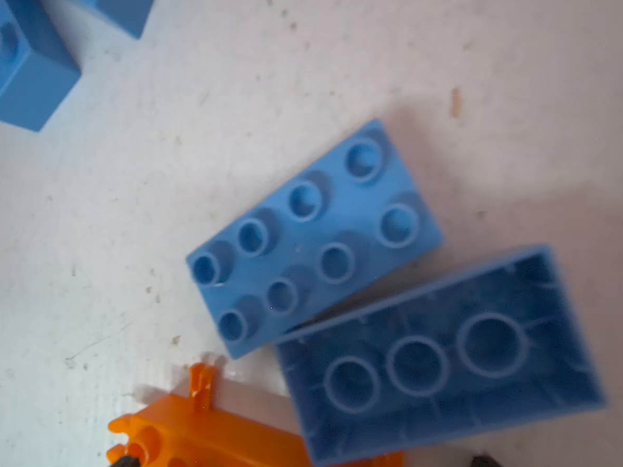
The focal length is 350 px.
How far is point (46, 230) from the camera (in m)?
0.15
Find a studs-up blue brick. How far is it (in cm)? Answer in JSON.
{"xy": [346, 222], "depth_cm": 8.8}
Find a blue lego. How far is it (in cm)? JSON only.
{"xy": [18, 70], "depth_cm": 12.1}
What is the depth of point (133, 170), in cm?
13.1
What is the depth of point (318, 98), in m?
0.11
